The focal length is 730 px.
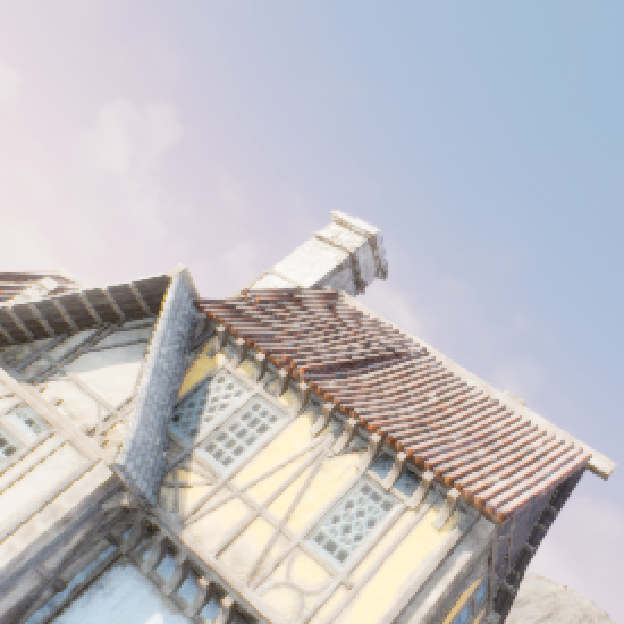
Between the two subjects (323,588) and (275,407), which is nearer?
(323,588)

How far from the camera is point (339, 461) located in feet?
37.6

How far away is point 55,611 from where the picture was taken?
37.4ft

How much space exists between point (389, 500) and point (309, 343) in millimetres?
3829

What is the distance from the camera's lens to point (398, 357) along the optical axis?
14253mm

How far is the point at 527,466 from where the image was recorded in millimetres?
11816

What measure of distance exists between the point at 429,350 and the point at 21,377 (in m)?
7.40

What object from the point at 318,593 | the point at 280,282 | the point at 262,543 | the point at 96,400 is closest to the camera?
the point at 318,593

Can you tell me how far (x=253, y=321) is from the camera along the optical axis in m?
13.7

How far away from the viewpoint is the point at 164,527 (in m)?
11.4

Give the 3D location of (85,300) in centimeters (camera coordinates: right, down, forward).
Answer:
(-372, -16, 1362)

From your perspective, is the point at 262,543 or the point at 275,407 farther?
the point at 275,407

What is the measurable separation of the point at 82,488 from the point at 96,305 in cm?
361

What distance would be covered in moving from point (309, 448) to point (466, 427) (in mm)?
2908

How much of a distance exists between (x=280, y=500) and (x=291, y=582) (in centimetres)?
128

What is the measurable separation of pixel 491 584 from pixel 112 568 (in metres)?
5.95

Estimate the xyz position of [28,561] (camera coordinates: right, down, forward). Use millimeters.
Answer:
(-3748, 3475, 11023)

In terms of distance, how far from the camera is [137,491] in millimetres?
11195

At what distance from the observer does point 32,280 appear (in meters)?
19.4

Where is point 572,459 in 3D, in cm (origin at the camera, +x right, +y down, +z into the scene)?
(476, 271, 1248)

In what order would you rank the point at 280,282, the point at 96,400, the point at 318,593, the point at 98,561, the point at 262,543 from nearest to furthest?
the point at 318,593
the point at 262,543
the point at 98,561
the point at 96,400
the point at 280,282

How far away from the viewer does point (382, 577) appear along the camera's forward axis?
10.1m

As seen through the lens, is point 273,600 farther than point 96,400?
No
